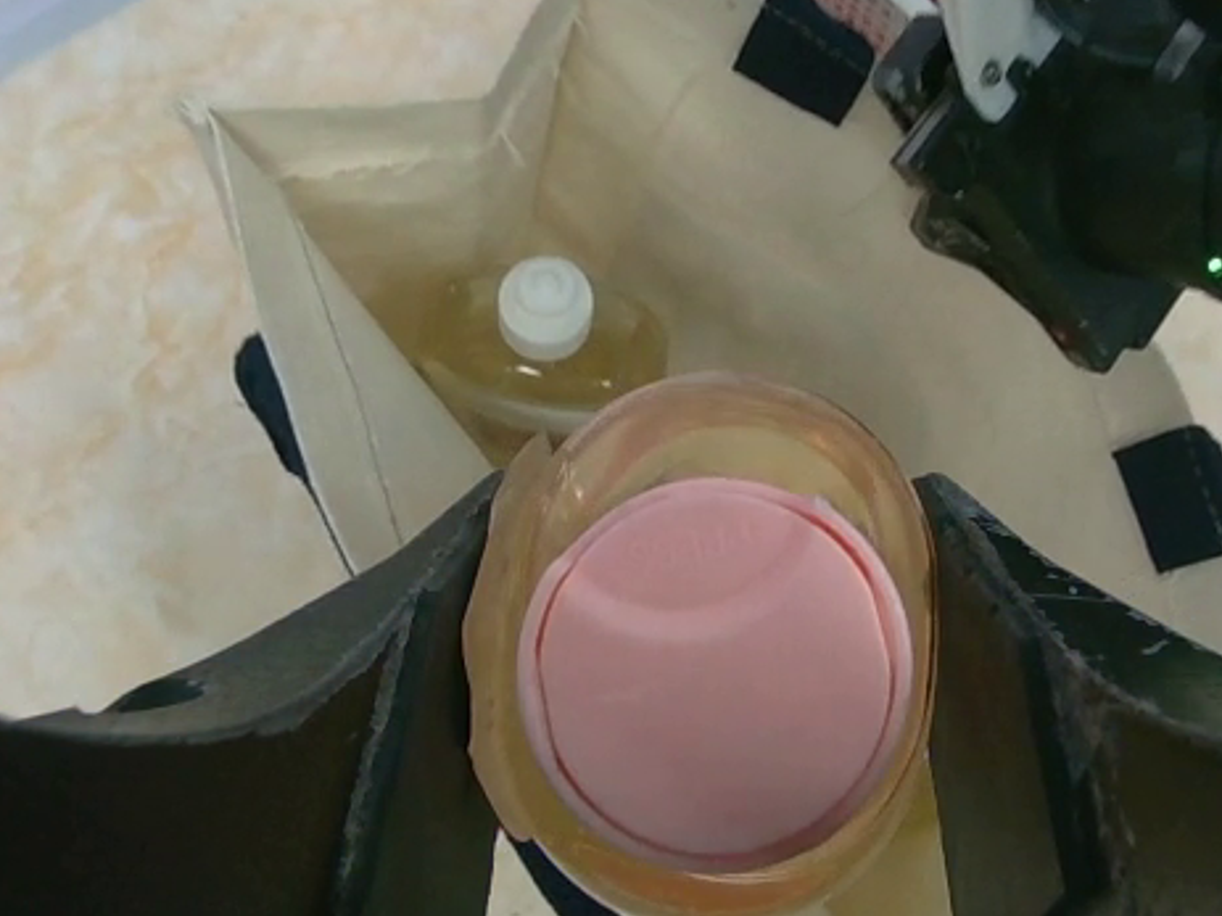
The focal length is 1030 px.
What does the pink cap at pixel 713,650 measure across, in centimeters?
About 3.9 centimeters, judging by the image.
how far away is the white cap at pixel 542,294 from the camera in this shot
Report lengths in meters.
About 0.322 meters from the camera.
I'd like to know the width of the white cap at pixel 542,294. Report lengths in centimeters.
roughly 2.9 centimeters
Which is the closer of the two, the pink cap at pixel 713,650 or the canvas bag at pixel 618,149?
That would be the pink cap.
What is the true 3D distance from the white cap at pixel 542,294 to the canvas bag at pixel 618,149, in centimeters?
Roughly 7.5 centimeters.
